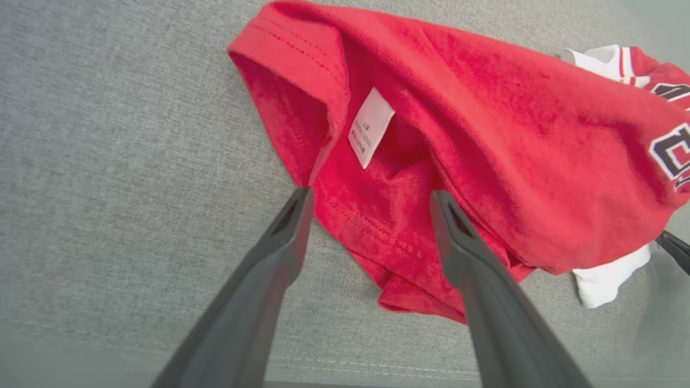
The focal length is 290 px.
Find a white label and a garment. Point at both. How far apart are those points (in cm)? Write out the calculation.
White label: at (369, 128), depth ≈ 12.8 cm
Garment: at (484, 128), depth ≈ 11.7 cm
Difference in the image plane ≈ 4.7 cm
Depth difference = 12.8 - 11.7 = 1.1 cm
Total distance = √(difference in the image plane² + depth difference²) = √(4.7² + 1.1²) = 4.8 cm
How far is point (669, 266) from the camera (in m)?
0.274
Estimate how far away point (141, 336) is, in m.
0.118
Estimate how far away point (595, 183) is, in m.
0.136
